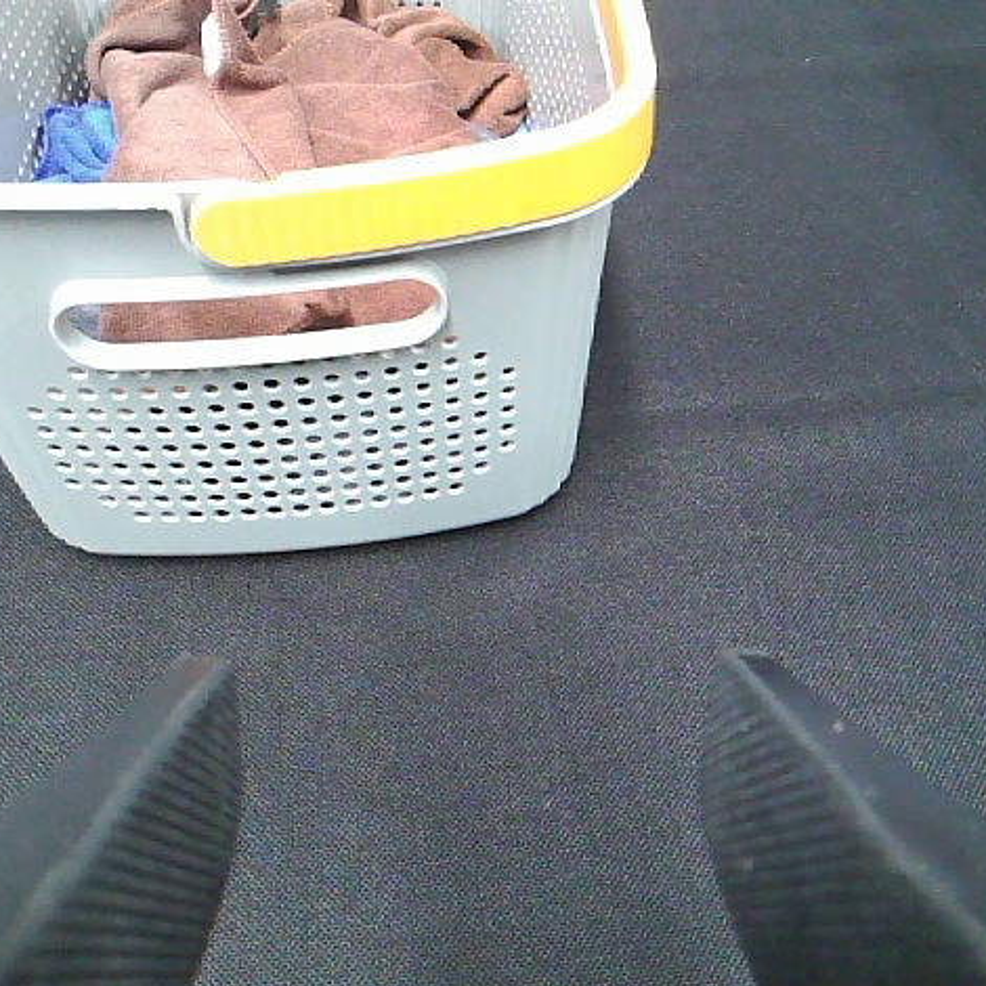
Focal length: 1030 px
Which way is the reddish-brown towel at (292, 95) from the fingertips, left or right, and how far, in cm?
7.8 cm to the left, approximately.

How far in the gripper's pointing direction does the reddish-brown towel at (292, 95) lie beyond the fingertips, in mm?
432 mm forward.

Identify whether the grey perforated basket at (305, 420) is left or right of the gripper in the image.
Should be left.

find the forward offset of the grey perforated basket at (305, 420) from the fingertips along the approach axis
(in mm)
It's 246 mm.

